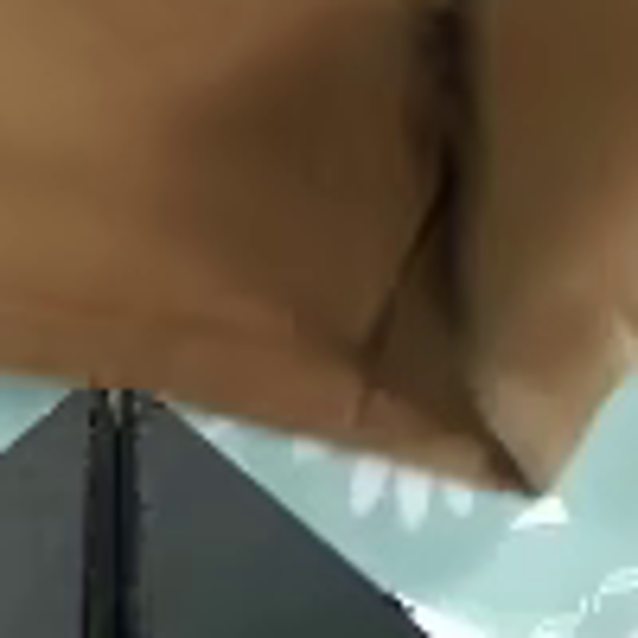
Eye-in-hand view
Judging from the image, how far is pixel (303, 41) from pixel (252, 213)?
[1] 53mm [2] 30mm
1
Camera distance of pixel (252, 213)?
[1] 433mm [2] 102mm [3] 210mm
1
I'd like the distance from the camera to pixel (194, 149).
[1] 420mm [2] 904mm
1
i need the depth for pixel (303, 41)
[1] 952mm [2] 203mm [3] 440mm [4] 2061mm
3
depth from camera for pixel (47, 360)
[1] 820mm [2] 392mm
2
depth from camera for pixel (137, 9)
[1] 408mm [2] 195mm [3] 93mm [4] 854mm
1
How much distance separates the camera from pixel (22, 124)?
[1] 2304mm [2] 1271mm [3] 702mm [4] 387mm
4
